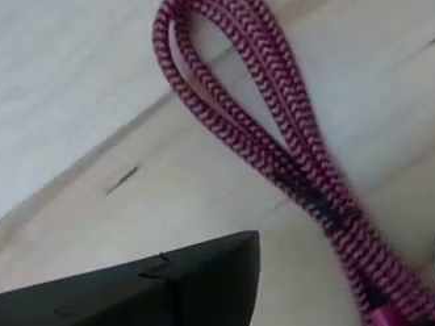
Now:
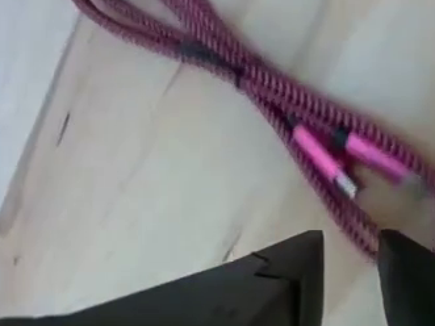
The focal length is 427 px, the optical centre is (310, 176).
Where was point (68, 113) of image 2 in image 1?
[137, 167]
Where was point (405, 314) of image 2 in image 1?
on the gripper
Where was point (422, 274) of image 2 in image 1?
on the gripper
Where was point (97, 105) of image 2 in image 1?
[179, 178]
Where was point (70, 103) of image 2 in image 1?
[143, 158]
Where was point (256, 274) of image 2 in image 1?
on the gripper
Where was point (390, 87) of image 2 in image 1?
out of view
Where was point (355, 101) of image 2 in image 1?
out of view
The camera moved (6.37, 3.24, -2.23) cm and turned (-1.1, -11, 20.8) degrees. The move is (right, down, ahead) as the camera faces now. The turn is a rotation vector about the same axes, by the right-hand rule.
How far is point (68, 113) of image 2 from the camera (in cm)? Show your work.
Match in image 1: (137, 167)
Lens distortion: small
With the camera's turn undone = (137, 167) rotated by (1.1, 11, -20.8) degrees = (231, 204)
Parallax in x = 231 - 68 = 163 px
Pixels from centre = 231 - 310 = -79 px
Depth = (focal length * move right - pixels from centre * move ahead) / parallax = (427 * 6.37 - (-79) * (-2.23)) / 163 = (2719.99 - 176.17) / 163 = 2543.82 / 163 = 15.6 cm
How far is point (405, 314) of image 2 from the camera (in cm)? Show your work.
Match in image 1: it moves with the camera, so can't triangulate
Depth by eye ≈ 8.2 cm
